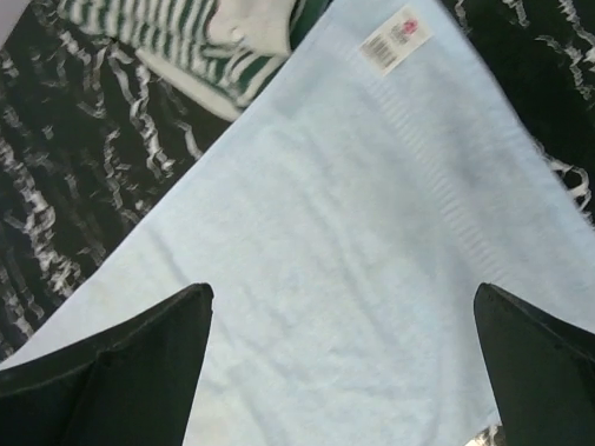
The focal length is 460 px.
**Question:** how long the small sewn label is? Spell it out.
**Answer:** Four centimetres.

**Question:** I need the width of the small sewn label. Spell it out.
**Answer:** Three centimetres.

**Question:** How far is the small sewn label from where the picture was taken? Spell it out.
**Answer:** Thirty-four centimetres.

